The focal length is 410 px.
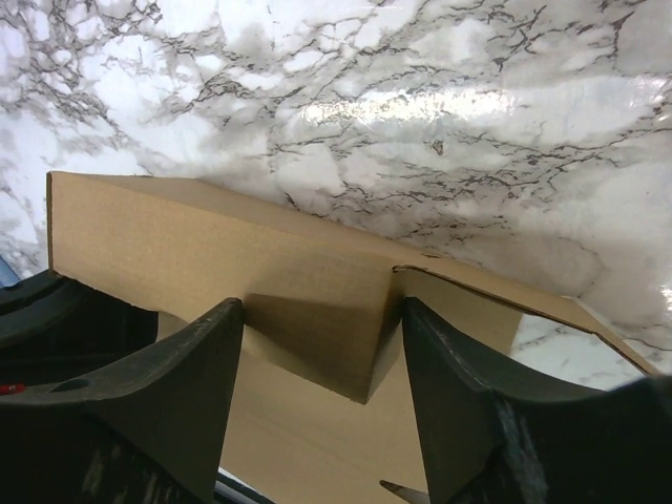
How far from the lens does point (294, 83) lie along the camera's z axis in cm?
22.2

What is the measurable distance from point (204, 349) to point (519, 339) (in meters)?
0.154

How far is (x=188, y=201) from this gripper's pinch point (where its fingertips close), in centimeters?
7.2

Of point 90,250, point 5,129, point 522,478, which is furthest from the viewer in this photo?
point 5,129

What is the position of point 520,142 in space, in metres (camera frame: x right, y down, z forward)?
(0.078, -0.048, 0.176)

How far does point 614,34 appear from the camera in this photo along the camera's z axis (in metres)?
0.152

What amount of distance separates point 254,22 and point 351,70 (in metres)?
0.066

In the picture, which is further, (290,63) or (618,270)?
(290,63)

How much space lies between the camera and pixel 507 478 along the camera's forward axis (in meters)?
0.061

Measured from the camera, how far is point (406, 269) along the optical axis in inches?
5.22

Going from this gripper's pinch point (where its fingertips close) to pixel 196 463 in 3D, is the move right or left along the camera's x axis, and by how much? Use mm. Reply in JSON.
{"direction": "left", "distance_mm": 28}

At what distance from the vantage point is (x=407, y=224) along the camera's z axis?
0.690 feet

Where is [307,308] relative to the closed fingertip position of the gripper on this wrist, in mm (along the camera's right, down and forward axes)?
(-4, -2, -11)

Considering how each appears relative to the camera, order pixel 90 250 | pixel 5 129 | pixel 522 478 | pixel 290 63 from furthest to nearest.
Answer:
pixel 5 129
pixel 290 63
pixel 90 250
pixel 522 478

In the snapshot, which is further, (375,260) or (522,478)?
(375,260)

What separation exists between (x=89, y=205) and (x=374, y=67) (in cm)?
14.7

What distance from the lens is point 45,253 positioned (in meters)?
0.402

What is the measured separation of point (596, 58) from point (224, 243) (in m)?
0.158

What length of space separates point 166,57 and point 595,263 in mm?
270

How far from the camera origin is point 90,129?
317 millimetres

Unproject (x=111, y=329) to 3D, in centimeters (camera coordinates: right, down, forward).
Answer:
(-12.5, 4.1, 22.5)

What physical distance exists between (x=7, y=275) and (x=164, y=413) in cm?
49.1

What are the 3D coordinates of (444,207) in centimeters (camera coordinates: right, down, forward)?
(5.1, -2.3, 19.9)

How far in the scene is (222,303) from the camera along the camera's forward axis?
13.9cm

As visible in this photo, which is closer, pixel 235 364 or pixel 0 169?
pixel 235 364

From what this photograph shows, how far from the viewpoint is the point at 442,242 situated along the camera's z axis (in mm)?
204

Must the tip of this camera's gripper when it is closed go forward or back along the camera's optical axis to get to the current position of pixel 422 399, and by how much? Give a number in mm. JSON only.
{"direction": "back", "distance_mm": 37}
